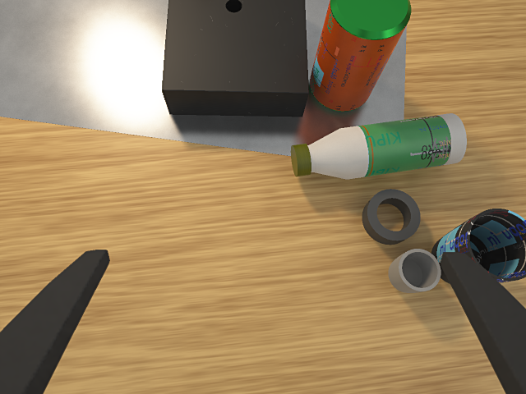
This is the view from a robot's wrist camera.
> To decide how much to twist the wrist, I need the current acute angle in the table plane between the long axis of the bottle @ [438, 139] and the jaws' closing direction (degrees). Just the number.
10
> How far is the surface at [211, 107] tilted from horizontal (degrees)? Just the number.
90
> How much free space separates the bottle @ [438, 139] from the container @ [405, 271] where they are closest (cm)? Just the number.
7.6
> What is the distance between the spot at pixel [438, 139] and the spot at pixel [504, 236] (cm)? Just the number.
10.1
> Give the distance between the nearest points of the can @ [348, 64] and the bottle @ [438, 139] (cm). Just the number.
3.0
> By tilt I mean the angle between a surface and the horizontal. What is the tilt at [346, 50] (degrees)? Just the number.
90
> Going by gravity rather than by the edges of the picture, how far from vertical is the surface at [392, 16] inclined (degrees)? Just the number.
90
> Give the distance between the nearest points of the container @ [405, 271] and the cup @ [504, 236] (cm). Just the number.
0.7
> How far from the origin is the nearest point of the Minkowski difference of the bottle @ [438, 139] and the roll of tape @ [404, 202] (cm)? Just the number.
1.5
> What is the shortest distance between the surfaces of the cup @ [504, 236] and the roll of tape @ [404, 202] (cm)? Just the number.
2.3
